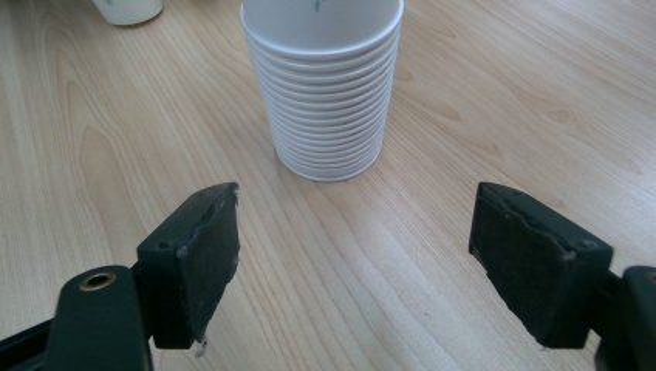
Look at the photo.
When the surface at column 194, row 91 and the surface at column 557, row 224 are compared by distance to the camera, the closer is the surface at column 557, row 224.
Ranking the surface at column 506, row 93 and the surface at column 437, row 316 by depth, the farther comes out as the surface at column 506, row 93.
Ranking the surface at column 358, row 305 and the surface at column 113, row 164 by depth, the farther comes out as the surface at column 113, row 164.
